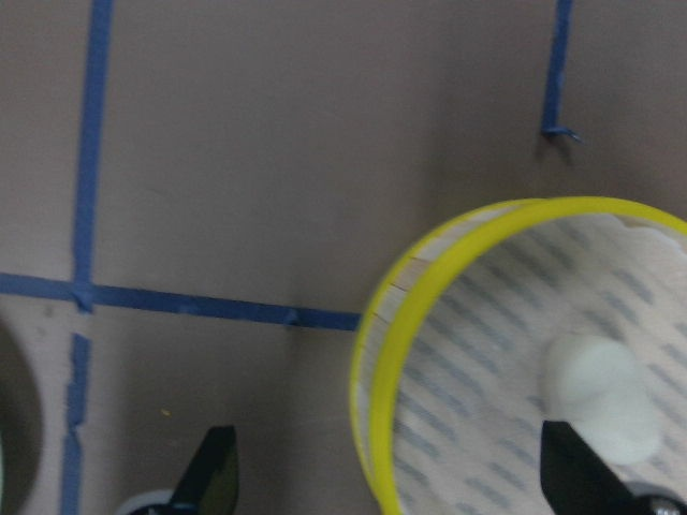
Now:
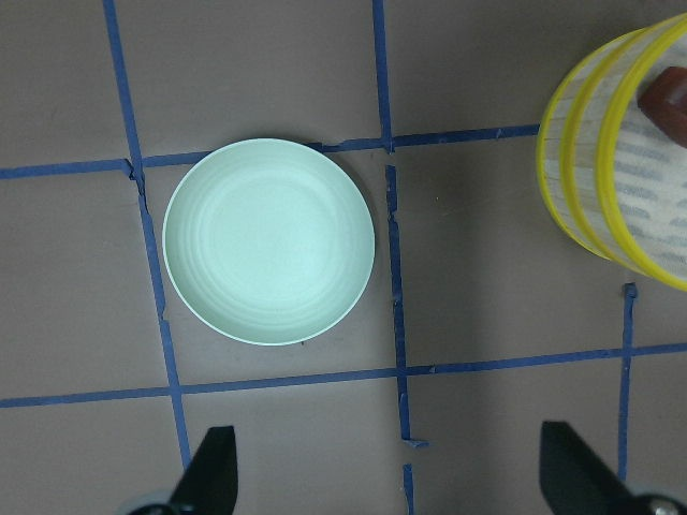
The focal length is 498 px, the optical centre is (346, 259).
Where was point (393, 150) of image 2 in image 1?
[91, 310]
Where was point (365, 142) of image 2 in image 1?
[39, 285]
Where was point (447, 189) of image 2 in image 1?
[186, 398]
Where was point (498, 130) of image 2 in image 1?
[290, 311]
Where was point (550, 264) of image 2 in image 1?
out of view
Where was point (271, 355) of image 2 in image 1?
out of view
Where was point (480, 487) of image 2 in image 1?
out of view
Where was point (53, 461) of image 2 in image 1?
out of view
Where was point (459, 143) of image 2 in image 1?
[222, 320]
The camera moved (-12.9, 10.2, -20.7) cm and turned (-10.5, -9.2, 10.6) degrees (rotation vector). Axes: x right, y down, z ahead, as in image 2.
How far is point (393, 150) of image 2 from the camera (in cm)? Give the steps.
Same point in image 1: (91, 310)
Lens distortion: small
With the camera's turn undone = (91, 310) rotated by (10.5, 9.2, -10.6) degrees = (191, 254)
Shift in x = 191 - 393 = -202 px
Pixels from centre = 191 - 346 = -155 px
Depth = (focal length * move right - pixels from centre * move ahead) / shift = (498 * (-12.9) - (-155) * (-20.7)) / (-202) = (-6424.2 - 3208.5) / (-202) = -9632.7 / (-202) = 47.7 cm
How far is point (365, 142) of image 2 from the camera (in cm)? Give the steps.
Same point in image 1: (39, 285)
Lens distortion: small
With the camera's turn undone = (39, 285) rotated by (10.5, 9.2, -10.6) degrees = (141, 240)
Shift in x = 141 - 365 = -224 px
Pixels from centre = 141 - 346 = -205 px
Depth = (focal length * move right - pixels from centre * move ahead) / shift = (498 * (-12.9) - (-205) * (-20.7)) / (-224) = (-6424.2 - 4243.5) / (-224) = -10667.7 / (-224) = 47.6 cm
